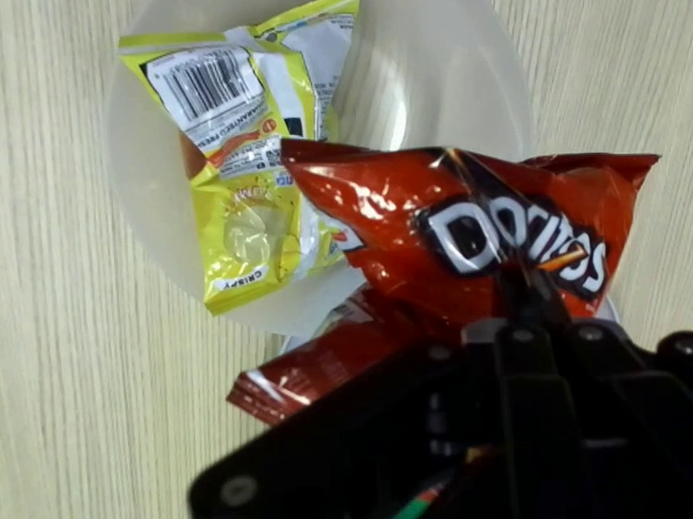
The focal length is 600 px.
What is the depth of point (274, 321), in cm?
38.6
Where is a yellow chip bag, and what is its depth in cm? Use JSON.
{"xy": [242, 81], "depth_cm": 28.0}
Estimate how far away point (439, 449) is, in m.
0.124
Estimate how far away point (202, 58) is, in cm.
26.7
